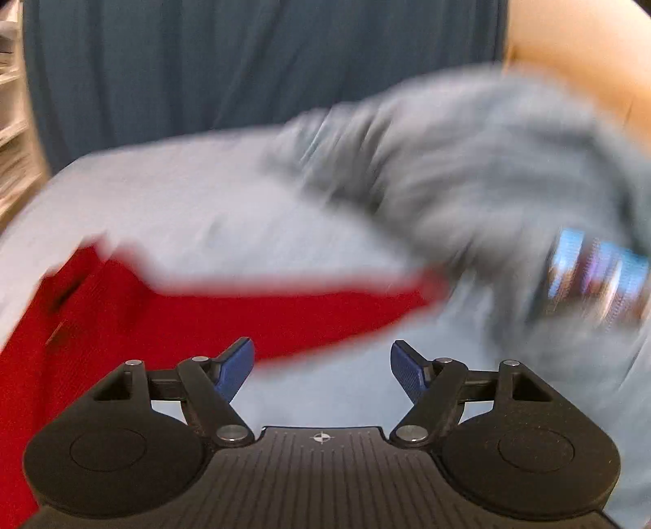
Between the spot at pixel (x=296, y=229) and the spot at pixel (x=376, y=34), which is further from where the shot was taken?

The spot at pixel (x=376, y=34) is deeper.

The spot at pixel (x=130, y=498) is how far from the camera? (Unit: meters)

The spot at pixel (x=130, y=498) sits about 0.033 m away.

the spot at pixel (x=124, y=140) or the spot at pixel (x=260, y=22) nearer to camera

Closer: the spot at pixel (x=260, y=22)

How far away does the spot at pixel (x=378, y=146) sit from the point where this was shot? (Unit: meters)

Somewhere near 0.479 m.

